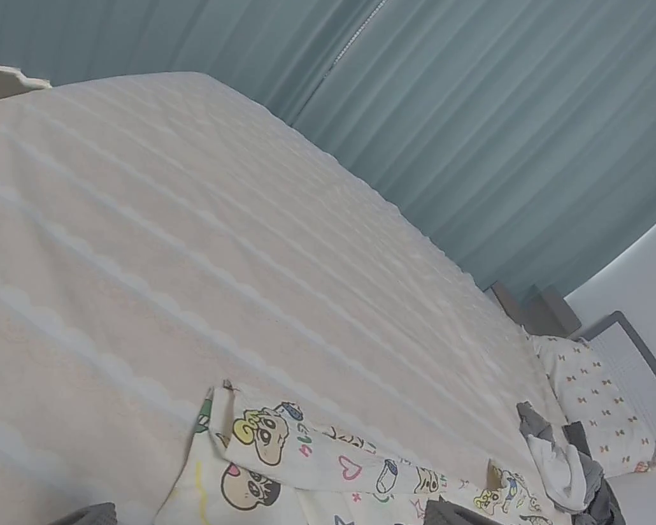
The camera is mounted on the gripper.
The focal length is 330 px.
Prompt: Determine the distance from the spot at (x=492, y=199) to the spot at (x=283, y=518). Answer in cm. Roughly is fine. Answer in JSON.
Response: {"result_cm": 156}

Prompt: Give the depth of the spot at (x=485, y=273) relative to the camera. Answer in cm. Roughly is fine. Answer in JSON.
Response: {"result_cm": 168}

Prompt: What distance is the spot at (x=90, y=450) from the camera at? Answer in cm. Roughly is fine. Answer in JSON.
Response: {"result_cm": 13}

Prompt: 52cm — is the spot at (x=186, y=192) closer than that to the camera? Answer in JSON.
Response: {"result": true}

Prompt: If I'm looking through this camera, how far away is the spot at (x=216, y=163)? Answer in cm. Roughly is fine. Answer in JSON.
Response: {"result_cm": 50}

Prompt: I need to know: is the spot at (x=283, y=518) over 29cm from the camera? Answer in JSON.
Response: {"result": false}

